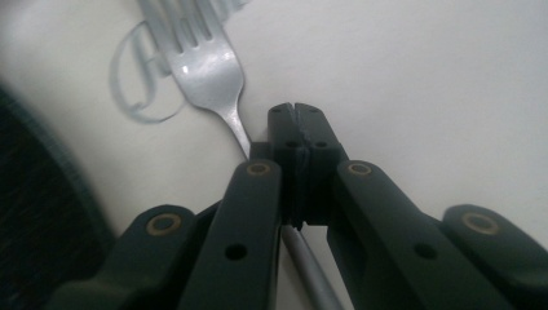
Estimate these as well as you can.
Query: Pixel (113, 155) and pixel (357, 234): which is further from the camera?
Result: Pixel (113, 155) is further.
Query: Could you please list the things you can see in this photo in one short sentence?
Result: I can see a fork, a dark gripper, a pale surface with a faint grey marking, and a dark area at the left edge.
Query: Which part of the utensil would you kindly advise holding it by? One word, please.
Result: Handle
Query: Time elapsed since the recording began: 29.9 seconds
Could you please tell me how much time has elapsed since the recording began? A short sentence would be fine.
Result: 29.9 seconds have elapsed since the recording began.
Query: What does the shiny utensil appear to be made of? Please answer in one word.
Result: Metal
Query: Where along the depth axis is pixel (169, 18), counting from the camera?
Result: Pixel (169, 18) sits about 10.2 centimeters away.
